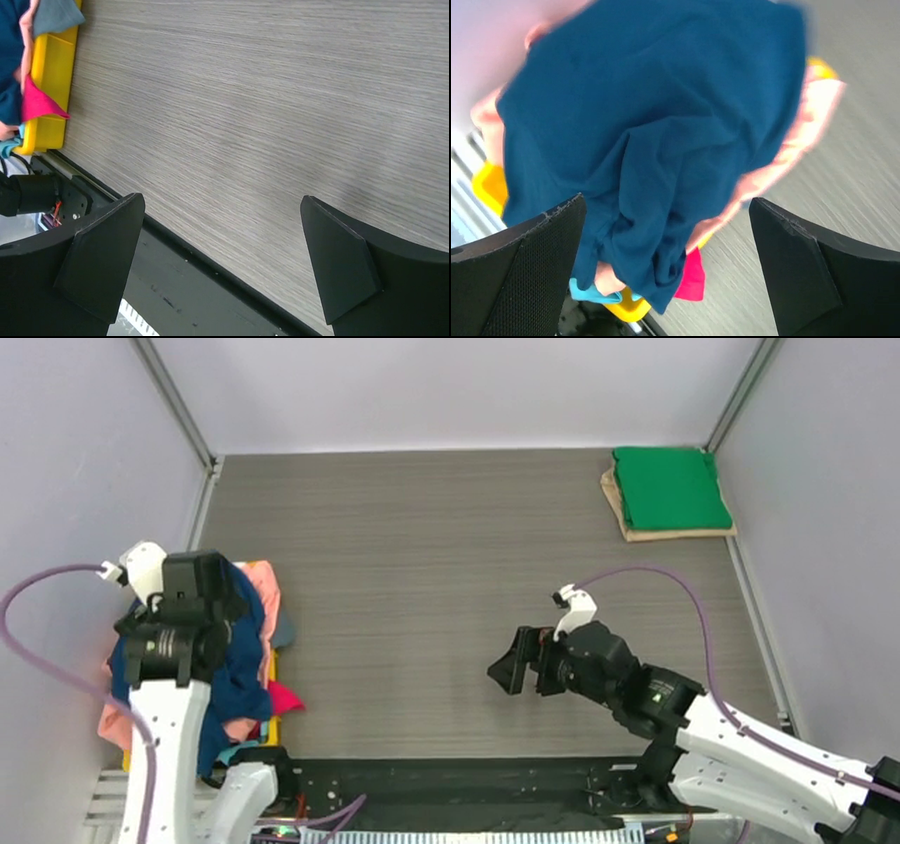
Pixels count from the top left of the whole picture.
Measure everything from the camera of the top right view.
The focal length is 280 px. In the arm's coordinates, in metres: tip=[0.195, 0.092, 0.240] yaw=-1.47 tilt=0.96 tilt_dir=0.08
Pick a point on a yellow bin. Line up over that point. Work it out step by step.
Yellow bin: pixel (487, 186)
Where the gripper would land: (668, 199)
Gap right in the picture ≈ -0.207 m
Gap up in the picture ≈ 0.014 m
Picture right, in the arm's axes = (cos(yaw), sin(yaw)) = (cos(-1.47), sin(-1.47)) = (0.101, -0.995)
Picture up, in the arm's axes = (-sin(yaw), cos(yaw)) = (0.995, 0.101)
Move = gap right × picture right + gap up × picture up = -0.207 × (0.101, -0.995) + 0.014 × (0.995, 0.101) = (-0.007, 0.207) m
Goal = tip + move = (0.195, 0.092) + (-0.007, 0.207) = (0.188, 0.299) m
Distance to move = √((-0.007)² + 0.207²) = 0.207 m
Lined up to begin with (within 0.02 m)? 0.207 ≥ 0.02, so no
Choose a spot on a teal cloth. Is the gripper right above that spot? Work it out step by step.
Teal cloth: pixel (588, 290)
Where the gripper would land: (668, 199)
Gap right in the picture ≈ -0.085 m
Gap up in the picture ≈ -0.099 m
Picture right, in the arm's axes = (cos(yaw), sin(yaw)) = (cos(-1.47), sin(-1.47)) = (0.101, -0.995)
Picture up, in the arm's axes = (-sin(yaw), cos(yaw)) = (0.995, 0.101)
Move = gap right × picture right + gap up × picture up = -0.085 × (0.101, -0.995) + (-0.099) × (0.995, 0.101) = (-0.107, 0.075) m
Goal = tip + move = (0.195, 0.092) + (-0.107, 0.075) = (0.088, 0.167) m
Distance to move = √((-0.107)² + 0.075²) = 0.131 m
Lined up (within 0.02 m)? 0.131 ≥ 0.02, so no
